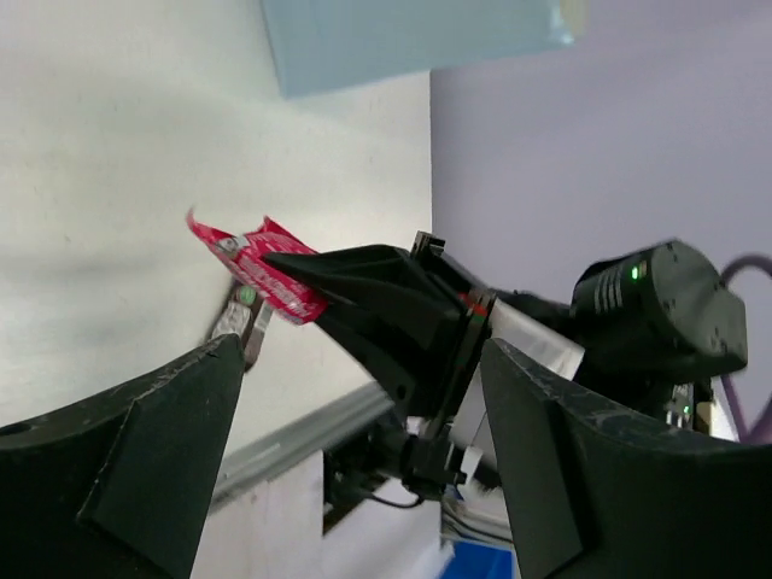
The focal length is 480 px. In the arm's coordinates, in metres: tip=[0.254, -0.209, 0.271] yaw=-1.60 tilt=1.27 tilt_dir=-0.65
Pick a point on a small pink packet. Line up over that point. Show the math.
Small pink packet: at (285, 290)
Going straight down, the gripper lands: left of the picture
Error right in the picture ≈ 0.068 m
Error up in the picture ≈ 0.019 m
Picture right, in the arm's axes = (cos(yaw), sin(yaw)) = (cos(-1.60), sin(-1.60)) = (-0.029, -1.000)
Picture up, in the arm's axes = (-sin(yaw), cos(yaw)) = (1.000, -0.029)
Move = error right × picture right + error up × picture up = 0.068 × (-0.029, -1.000) + 0.019 × (1.000, -0.029) = (0.017, -0.069) m
Target = tip + move = (0.254, -0.209) + (0.017, -0.069) = (0.271, -0.278) m
Distance to move = √(0.017² + (-0.069)²) = 0.071 m
Lined up to begin with (within 0.02 m)? 0.071 ≥ 0.02, so no
